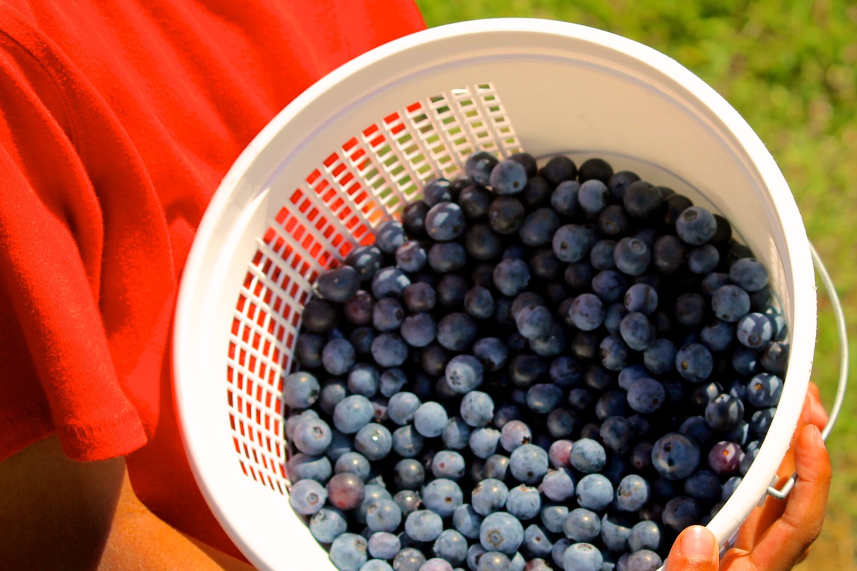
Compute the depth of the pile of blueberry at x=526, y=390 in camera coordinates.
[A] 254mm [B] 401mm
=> [B] 401mm
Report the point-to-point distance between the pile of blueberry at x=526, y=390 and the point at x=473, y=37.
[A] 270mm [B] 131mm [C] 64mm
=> [B] 131mm
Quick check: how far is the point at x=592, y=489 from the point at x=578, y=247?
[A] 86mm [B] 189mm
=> [A] 86mm
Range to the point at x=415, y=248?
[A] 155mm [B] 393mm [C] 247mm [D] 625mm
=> [B] 393mm
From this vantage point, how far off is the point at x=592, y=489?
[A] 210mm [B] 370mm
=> [B] 370mm
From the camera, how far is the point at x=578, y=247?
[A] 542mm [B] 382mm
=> [B] 382mm
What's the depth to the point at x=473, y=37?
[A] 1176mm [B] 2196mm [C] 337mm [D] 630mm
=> [C] 337mm
